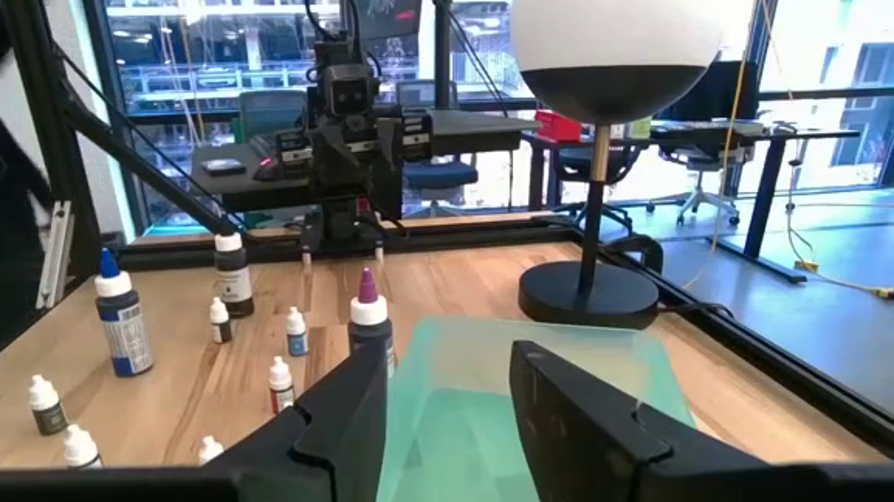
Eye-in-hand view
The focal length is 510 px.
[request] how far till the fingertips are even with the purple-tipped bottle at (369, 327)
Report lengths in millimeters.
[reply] 236 millimeters
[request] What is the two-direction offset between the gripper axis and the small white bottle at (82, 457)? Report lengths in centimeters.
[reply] Left by 22.2 centimeters, down by 17.1 centimeters
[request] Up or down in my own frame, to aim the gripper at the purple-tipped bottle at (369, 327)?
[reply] Down
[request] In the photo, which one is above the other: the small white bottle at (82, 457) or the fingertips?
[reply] The fingertips
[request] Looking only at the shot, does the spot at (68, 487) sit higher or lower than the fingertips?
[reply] Lower
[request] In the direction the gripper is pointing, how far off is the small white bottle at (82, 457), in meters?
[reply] 0.167 meters
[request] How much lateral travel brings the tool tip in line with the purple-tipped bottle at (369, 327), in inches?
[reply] Left by 1.5 inches
